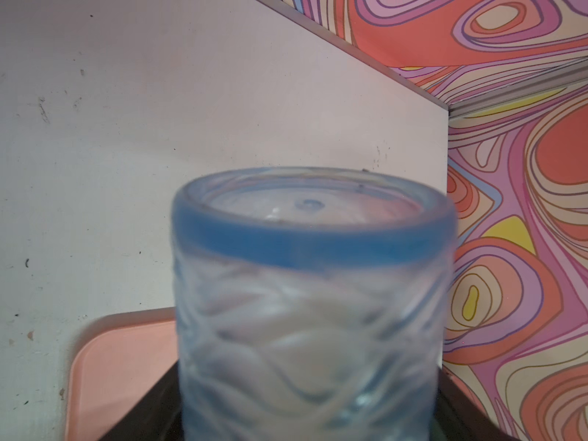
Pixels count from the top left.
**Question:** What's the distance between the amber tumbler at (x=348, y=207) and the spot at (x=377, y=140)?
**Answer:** Can't see any amber tumbler

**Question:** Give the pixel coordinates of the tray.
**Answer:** (x=119, y=362)

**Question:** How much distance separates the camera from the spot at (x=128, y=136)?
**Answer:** 281 mm

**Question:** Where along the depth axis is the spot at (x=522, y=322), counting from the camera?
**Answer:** 582 mm

